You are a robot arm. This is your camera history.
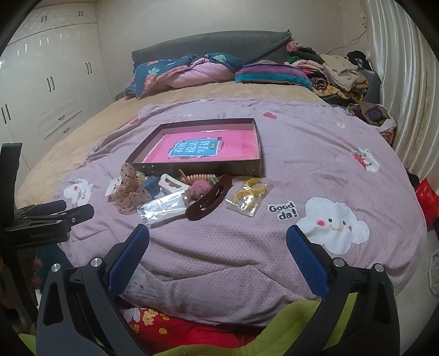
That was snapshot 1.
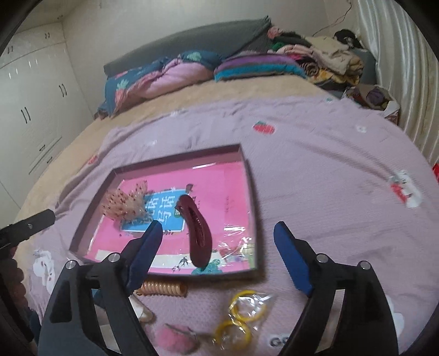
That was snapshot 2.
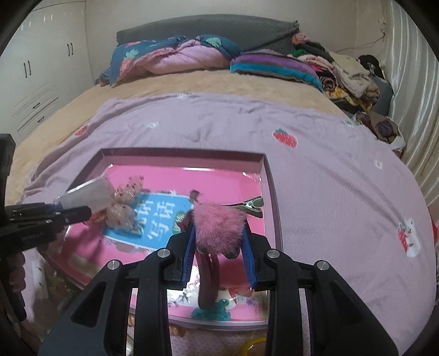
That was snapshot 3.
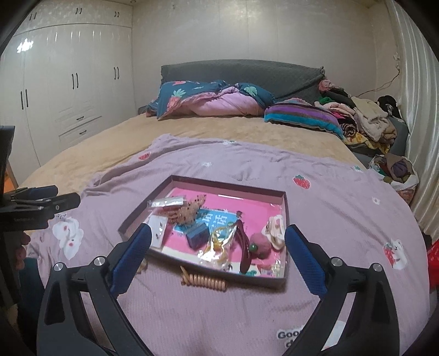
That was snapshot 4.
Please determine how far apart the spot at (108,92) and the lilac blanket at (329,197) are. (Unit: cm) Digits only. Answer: 285.3
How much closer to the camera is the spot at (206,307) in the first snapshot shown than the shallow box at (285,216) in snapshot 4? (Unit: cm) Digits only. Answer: 11.5
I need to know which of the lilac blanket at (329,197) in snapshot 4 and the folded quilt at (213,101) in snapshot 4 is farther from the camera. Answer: folded quilt
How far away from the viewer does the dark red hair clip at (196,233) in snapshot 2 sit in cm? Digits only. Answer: 19.8
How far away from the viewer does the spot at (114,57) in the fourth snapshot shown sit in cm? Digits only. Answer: 172.8
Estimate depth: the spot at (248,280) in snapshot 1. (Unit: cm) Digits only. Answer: 20.3
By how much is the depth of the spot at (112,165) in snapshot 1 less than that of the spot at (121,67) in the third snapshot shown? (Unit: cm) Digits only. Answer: 44.0
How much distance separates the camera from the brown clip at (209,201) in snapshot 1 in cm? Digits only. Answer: 28.1
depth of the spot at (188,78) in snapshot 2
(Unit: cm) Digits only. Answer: 107.4
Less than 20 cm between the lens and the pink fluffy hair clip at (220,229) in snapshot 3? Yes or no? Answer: Yes
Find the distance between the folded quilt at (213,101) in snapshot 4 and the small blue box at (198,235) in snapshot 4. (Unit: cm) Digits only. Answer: 121.9
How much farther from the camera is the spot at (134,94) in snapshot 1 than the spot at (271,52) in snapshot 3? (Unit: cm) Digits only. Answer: 43.8
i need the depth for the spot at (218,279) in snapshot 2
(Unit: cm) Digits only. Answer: 16.4
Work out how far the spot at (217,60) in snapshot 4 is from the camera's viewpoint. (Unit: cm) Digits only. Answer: 184.2
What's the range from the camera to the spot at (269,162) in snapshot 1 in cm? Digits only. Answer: 35.5
